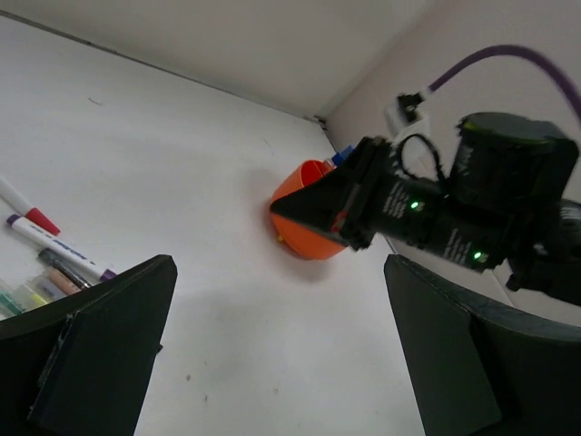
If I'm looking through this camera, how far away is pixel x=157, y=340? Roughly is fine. Maybe 0.13 meters.
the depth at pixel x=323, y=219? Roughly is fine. Its depth is about 0.34 meters.
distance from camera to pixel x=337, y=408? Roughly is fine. About 0.45 meters.
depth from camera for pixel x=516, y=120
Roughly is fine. The depth is 0.25 meters.
